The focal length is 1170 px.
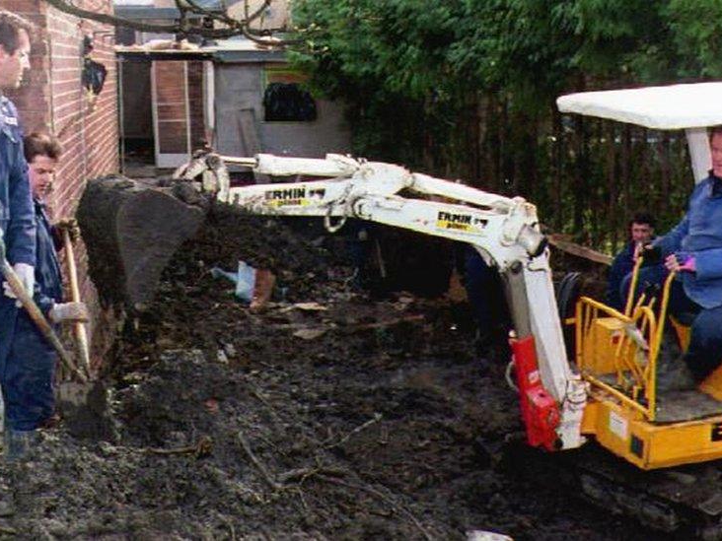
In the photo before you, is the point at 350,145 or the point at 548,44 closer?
the point at 548,44

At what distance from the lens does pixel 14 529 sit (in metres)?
4.41

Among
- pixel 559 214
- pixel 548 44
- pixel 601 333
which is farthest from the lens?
pixel 559 214

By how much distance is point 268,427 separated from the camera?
645 cm

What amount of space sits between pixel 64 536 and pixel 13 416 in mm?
1210

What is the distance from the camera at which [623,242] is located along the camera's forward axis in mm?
10228

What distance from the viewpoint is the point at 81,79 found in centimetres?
870

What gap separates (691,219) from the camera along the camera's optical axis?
5.96m

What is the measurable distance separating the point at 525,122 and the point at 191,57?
7566mm

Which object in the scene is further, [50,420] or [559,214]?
[559,214]

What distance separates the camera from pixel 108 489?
4.82 metres

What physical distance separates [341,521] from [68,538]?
132 centimetres

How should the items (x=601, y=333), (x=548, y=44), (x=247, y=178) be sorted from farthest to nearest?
(x=247, y=178) → (x=548, y=44) → (x=601, y=333)

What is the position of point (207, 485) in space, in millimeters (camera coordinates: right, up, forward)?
(-663, -930, 5065)

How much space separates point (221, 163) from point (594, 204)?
551 cm

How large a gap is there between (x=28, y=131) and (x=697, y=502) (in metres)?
4.15

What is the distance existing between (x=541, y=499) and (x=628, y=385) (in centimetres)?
95

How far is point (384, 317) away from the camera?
373 inches

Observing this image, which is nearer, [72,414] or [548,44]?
[72,414]

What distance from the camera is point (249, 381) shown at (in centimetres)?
731

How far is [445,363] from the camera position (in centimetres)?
850

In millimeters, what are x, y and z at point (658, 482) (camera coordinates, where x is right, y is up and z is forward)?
(1510, -1077, 5891)

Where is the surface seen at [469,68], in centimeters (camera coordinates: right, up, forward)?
(106, 197, 1135)
